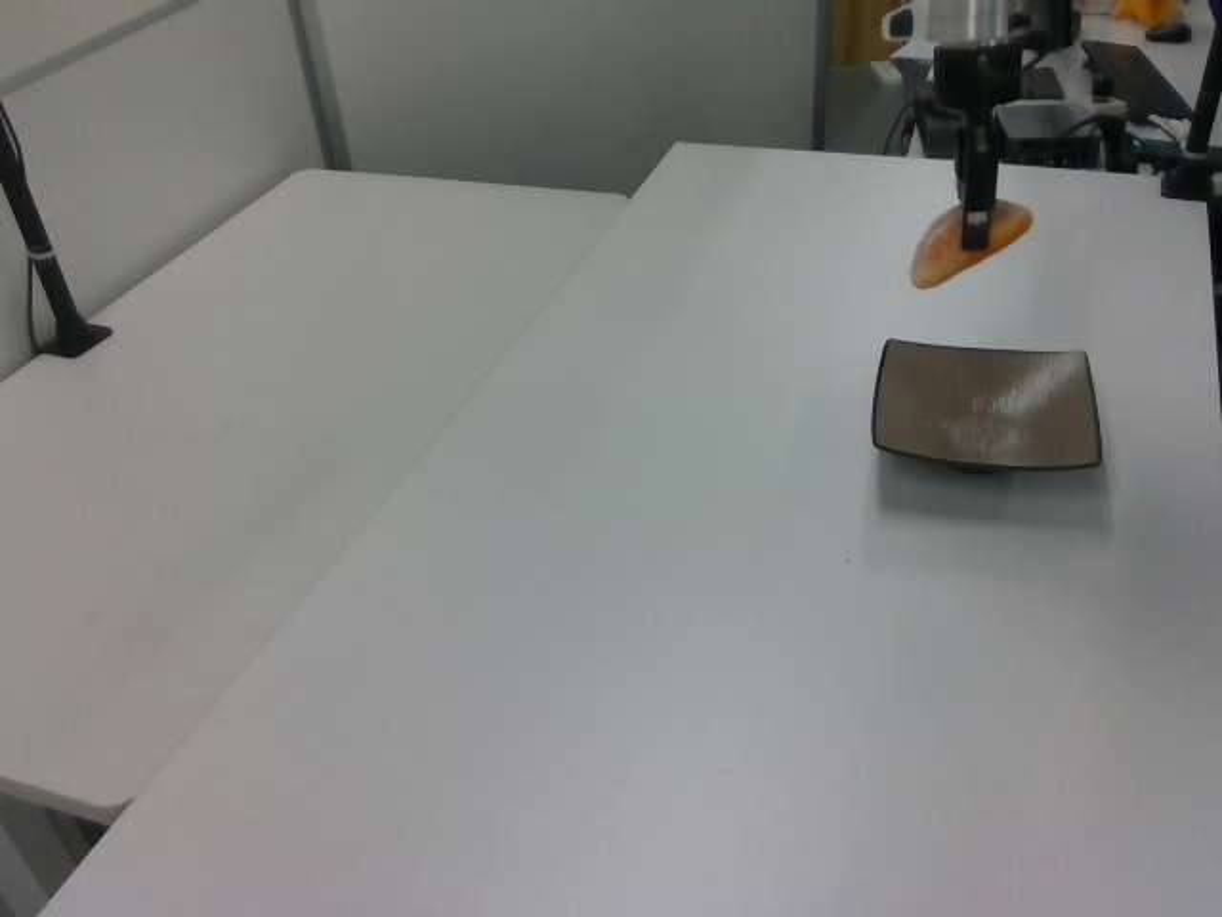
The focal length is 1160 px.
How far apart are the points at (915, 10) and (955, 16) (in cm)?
5.2
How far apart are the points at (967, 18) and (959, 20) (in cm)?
0.6
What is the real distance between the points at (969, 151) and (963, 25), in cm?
10.4
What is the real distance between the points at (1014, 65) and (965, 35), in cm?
5.7
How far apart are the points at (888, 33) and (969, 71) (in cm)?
9.9
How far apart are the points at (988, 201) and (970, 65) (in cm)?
11.7
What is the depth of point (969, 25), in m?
0.986
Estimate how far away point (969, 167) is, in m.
1.014
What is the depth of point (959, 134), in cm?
104.6
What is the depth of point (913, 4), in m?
1.032
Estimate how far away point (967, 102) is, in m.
1.017
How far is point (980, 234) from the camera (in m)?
1.069
